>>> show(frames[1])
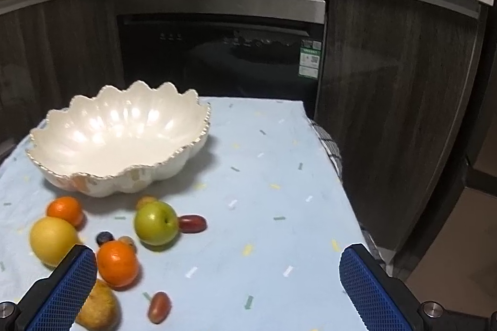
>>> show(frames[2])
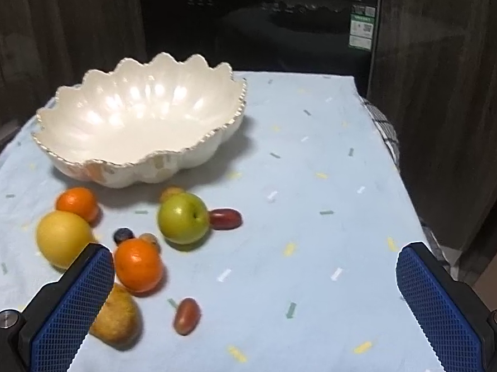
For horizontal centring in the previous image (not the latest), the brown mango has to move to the right.
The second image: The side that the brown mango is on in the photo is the left.
